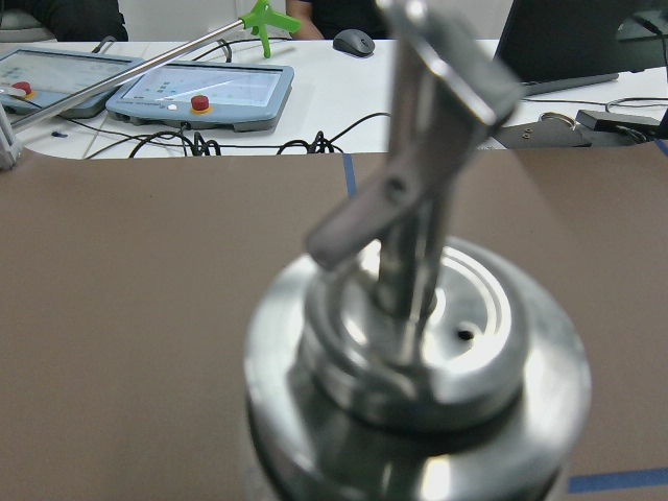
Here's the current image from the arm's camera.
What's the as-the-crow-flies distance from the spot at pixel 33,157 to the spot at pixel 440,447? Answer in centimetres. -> 57.2 centimetres
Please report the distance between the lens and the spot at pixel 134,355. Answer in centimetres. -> 36.2 centimetres
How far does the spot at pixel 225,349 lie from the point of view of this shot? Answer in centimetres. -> 36.9 centimetres
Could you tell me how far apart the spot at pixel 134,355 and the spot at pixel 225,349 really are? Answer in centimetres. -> 6.8 centimetres
